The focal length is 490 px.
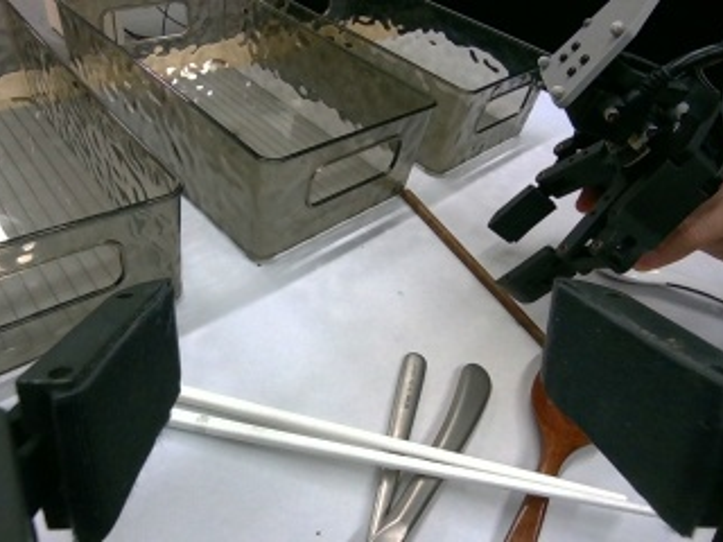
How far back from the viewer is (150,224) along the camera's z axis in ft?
0.716

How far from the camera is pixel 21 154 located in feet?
1.059

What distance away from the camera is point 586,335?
8.8 cm

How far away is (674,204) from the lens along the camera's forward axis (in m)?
0.248

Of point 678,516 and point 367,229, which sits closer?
point 678,516

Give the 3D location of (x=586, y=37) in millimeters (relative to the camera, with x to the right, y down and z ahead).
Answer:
(110, -116, 251)

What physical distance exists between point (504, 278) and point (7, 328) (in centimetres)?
25.8

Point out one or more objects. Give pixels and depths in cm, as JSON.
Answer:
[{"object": "white chopsticks", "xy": [387, 443], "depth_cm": 22.9}, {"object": "wooden spoon", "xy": [550, 452], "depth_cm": 24.4}]

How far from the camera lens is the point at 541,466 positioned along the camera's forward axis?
0.799ft

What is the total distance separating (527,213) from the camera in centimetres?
34.5

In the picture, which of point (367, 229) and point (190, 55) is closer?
point (367, 229)

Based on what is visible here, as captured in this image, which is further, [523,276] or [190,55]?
[190,55]

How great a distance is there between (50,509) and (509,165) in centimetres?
45.0

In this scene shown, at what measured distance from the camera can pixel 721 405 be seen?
0.216ft

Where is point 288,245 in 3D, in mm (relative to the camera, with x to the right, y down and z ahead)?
(-47, -17, 311)

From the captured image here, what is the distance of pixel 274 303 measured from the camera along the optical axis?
285 mm

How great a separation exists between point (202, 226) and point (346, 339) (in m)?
0.124

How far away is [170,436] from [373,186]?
210mm
